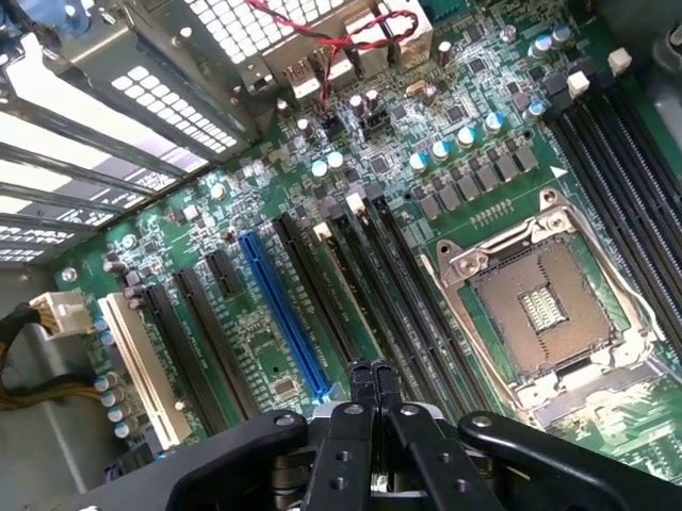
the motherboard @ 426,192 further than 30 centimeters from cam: no
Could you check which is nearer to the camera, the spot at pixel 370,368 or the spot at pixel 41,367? the spot at pixel 370,368
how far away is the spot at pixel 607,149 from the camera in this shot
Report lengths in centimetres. ~20.0 centimeters
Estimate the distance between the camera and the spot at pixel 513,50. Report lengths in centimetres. ~20.8 centimeters
